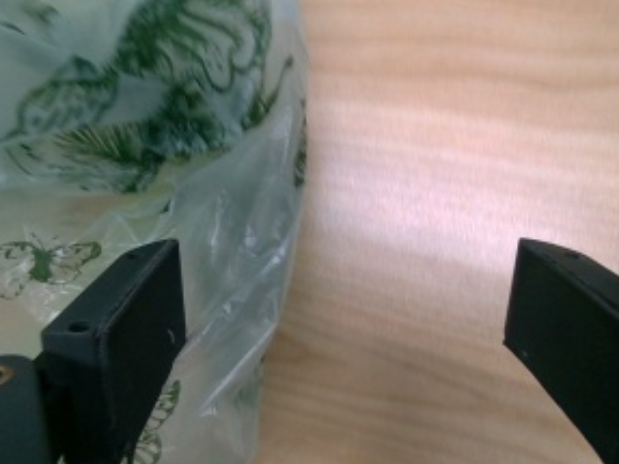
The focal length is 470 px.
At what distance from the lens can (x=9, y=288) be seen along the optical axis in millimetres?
144

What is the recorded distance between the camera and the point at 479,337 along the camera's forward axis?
13.6cm

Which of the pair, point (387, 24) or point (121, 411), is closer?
point (121, 411)

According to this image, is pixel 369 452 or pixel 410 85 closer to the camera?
pixel 369 452

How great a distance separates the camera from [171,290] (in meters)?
0.090

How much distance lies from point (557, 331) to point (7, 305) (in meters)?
0.150

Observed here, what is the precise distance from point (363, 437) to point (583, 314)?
0.074m

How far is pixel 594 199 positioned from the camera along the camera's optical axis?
147 millimetres

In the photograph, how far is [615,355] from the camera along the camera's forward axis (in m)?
0.070

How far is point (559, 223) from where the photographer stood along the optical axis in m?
0.145

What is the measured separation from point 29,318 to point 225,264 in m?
0.067

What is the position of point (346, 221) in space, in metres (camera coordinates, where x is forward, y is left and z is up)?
(0.151, -0.012, 0.003)

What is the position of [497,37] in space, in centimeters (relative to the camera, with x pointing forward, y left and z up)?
(16.8, -6.7, 7.0)

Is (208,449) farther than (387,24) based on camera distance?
No

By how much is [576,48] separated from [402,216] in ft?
0.292

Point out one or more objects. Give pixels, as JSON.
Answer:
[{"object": "bag", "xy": [65, 139]}]

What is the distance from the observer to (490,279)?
5.54 inches

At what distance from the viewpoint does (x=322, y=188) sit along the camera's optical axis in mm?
155
